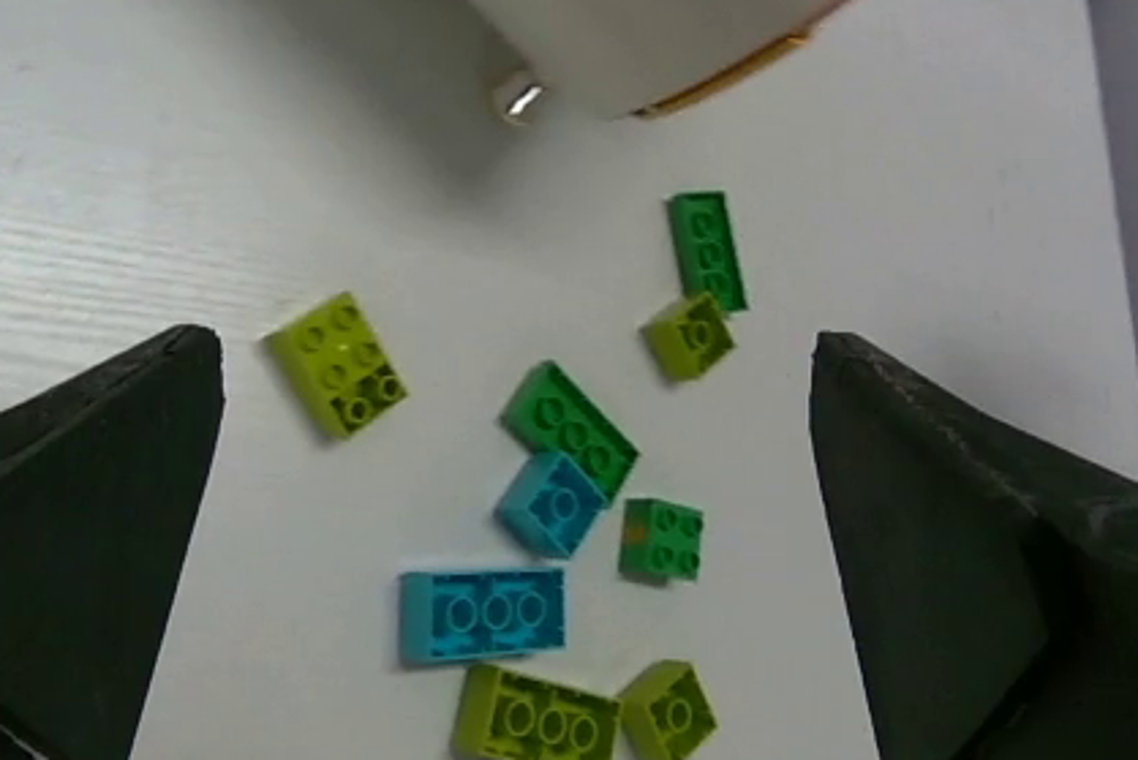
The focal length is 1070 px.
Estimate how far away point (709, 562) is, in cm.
51.1
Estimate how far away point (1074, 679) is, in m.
0.074
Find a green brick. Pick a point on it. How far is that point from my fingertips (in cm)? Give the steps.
Where the fingertips would meet: pixel (509, 354), depth ≈ 14.9 cm
Green brick: pixel (330, 352), depth ≈ 39.8 cm
Ahead = object depth − fingertip depth = 39.8 − 14.9 = 24.9 cm
Right of the fingertips ≈ -7.6 cm
Down from the fingertips ≈ 2.7 cm
Distance = √(ahead² + right² + down²) = √(24.9² + (-7.6)² + 2.7²) = 26.2 cm
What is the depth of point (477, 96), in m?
0.488
